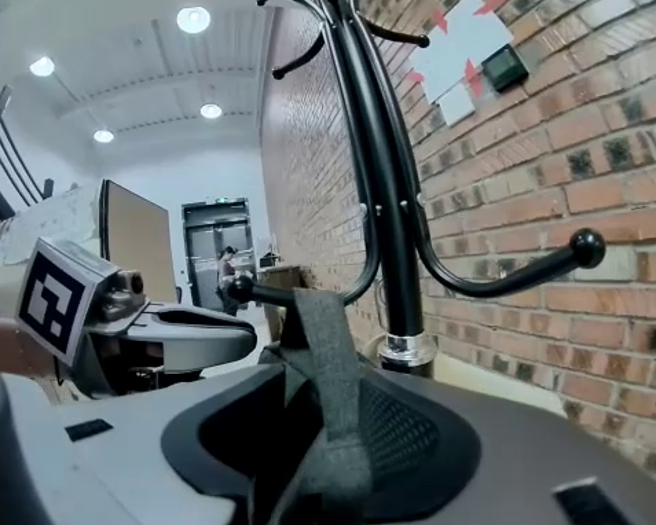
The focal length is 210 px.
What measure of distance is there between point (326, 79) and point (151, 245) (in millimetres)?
1854

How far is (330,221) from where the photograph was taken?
4.352 ft

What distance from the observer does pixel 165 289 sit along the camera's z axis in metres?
1.644

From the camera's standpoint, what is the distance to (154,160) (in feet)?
14.413

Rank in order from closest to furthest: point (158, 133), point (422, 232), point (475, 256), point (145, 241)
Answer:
point (422, 232) < point (475, 256) < point (145, 241) < point (158, 133)

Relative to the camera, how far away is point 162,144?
14.593ft

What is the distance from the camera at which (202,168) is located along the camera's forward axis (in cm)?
478.6

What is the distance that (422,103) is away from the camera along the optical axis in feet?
1.645

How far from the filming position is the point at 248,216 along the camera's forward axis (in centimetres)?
506.6

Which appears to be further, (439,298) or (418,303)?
(439,298)

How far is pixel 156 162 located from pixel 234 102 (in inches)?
105.53

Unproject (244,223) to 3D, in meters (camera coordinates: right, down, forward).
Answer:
(-2.156, -1.017, 5.085)

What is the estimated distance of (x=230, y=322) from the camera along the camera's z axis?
159mm

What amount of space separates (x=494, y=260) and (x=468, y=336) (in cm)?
22.0

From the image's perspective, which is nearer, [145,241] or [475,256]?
[475,256]

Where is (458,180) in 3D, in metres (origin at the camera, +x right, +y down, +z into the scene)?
(0.335, -0.212, 0.464)

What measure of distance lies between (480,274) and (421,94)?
54.4 centimetres

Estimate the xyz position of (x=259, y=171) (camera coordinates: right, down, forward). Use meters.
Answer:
(-1.825, -2.444, 5.138)

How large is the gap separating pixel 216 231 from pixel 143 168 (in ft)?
9.551

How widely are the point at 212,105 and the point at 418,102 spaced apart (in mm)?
6040

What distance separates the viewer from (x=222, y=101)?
14.065 feet

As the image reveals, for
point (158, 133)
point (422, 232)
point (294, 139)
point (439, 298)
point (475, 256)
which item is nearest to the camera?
point (422, 232)

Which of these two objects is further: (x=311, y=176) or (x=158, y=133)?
(x=158, y=133)
